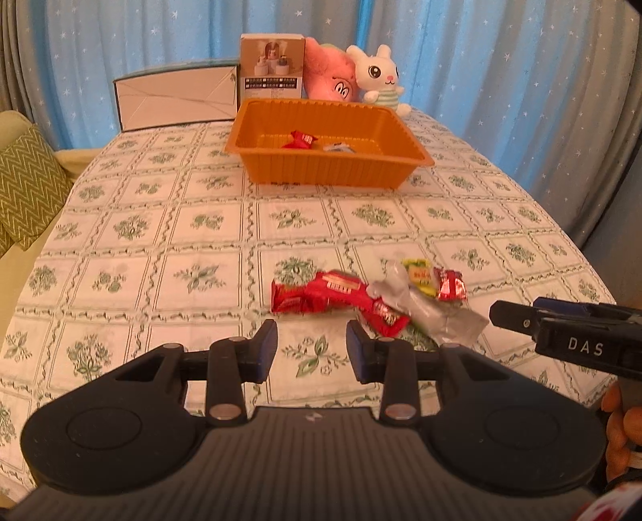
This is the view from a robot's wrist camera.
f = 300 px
Which is farther from the spot the photo was taken from, pixel (497,60) or the red packet at (299,139)?
pixel (497,60)
distance camera the tablecloth at (169,225)
Use cm.
approximately 32.8 cm
hey which is further back, pixel (458,131) or the orange tray at (321,170)
pixel (458,131)
Looking at this photo, what's the depth of pixel (501,360) (cm)?
approximately 22.9 cm
